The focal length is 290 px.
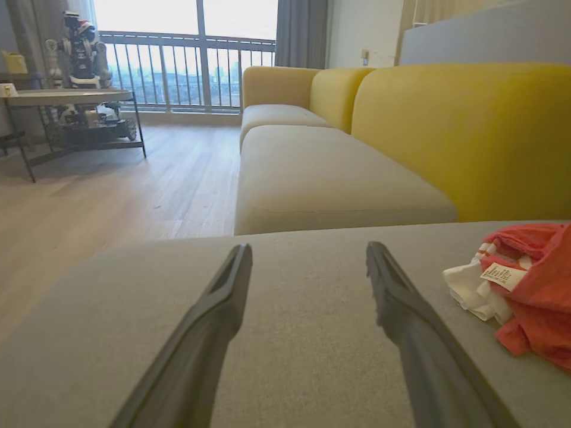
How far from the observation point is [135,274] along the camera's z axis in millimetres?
381

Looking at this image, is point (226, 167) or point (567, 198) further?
point (226, 167)

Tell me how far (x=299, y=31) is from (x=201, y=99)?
1438 mm

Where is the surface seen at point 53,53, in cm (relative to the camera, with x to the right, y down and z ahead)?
(-174.8, -121.4, 228.1)

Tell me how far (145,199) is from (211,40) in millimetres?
2792

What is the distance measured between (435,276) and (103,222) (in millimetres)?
1377

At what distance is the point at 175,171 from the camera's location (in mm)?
2001

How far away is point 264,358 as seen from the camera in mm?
256

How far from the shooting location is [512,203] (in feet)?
2.216

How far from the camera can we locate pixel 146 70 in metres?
3.611

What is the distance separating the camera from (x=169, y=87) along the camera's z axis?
3708 mm

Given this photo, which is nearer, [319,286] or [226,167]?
[319,286]

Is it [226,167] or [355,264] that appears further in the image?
[226,167]

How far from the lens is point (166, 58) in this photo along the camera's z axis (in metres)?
3.586

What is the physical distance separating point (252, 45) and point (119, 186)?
268.4 cm

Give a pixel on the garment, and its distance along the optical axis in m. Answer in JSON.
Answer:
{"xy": [568, 297], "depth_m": 0.228}

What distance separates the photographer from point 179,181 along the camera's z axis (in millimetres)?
1829

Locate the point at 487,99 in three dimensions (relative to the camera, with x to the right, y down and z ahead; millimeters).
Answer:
(507, -289, 695)
